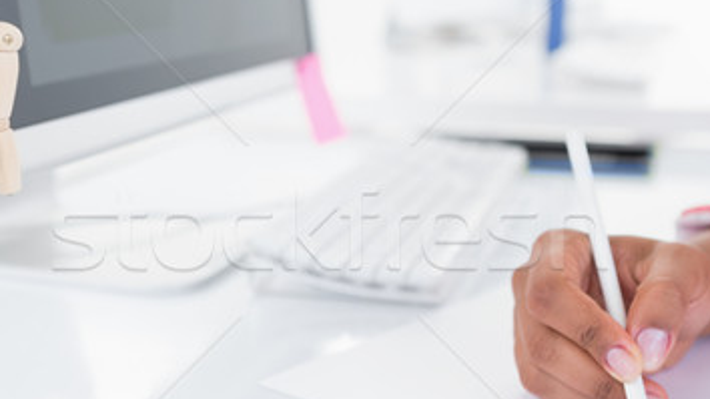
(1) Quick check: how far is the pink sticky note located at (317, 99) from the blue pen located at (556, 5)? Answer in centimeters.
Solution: Roughly 67.6 centimeters in a straight line.
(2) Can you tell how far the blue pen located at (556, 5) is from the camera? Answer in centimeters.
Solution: Approximately 153.7 centimeters.
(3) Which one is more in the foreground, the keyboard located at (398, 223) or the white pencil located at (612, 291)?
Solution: The white pencil is nearer the lens.
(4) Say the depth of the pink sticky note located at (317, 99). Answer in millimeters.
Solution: It's about 966 millimeters away.
